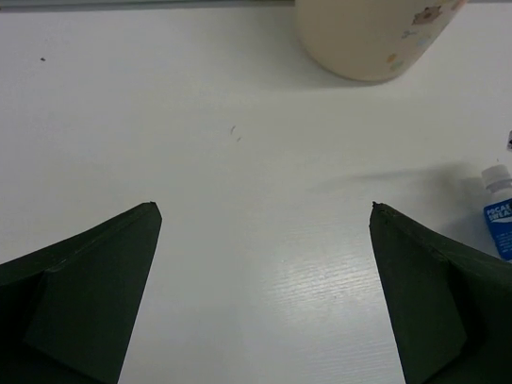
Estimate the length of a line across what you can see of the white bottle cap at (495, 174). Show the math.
Physical size ≈ 3.2 cm
Opposite edges: (482, 178), (508, 172)
Size in pixels = √((508 − 482)² + (178 − 172)²) = 27 px
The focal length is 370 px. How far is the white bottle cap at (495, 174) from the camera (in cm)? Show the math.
Depth = focal length × physical size / size in pixels = 370 × 3.2 / 27 = 43.9 cm
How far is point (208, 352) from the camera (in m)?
0.39
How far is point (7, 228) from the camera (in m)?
0.41
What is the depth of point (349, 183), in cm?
48.1
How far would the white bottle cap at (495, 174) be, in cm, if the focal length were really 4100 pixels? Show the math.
Depth = focal length × physical size / size in pixels = 4100 × 3.2 / 27 = 485.9 cm
